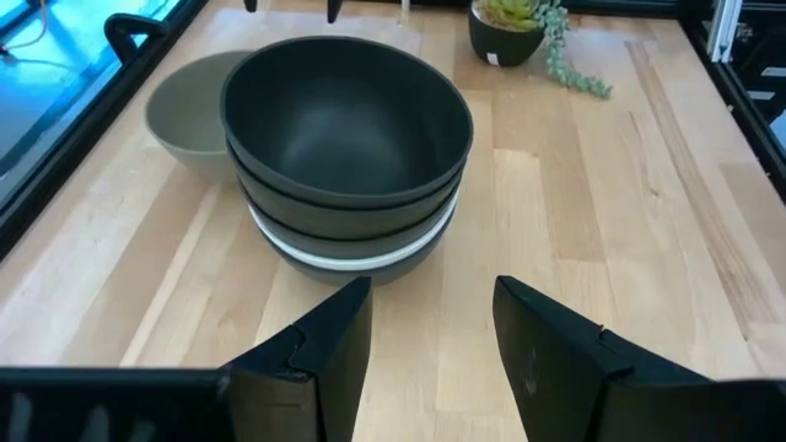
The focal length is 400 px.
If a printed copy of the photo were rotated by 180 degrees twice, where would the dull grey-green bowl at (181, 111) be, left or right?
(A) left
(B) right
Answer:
A
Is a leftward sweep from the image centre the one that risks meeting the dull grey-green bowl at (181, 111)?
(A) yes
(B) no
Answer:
A
